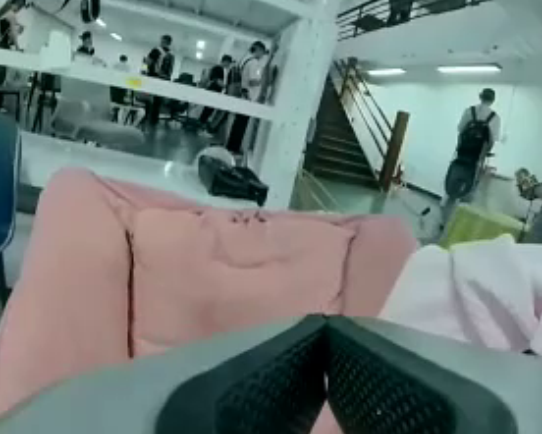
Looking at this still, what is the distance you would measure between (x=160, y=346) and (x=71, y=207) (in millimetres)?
225

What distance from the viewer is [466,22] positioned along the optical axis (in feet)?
8.840

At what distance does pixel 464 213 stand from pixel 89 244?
2.064 m

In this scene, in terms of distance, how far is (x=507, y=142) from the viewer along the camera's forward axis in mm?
3215

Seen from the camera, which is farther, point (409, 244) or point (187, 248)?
point (409, 244)

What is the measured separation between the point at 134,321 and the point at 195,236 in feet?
0.489

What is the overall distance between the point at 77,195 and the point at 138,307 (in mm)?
175

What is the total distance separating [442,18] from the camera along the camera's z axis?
2.886 metres

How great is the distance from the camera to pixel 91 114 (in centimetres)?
164.5

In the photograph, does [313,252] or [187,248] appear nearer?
[187,248]

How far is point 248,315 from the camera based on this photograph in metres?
0.451

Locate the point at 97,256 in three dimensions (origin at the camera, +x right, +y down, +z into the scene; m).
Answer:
(-0.228, 0.056, 0.376)

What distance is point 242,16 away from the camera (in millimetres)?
1214

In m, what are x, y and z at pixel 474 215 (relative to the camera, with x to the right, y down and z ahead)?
(1.317, 0.023, 1.666)

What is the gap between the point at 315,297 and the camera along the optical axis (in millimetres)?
494

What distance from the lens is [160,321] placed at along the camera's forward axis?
0.417 meters

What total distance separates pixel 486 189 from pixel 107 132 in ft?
13.145

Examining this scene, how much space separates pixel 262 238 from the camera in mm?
483

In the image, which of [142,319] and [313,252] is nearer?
[142,319]

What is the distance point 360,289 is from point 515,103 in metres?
4.388

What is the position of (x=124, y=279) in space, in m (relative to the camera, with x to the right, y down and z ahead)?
(-0.203, 0.090, 0.405)
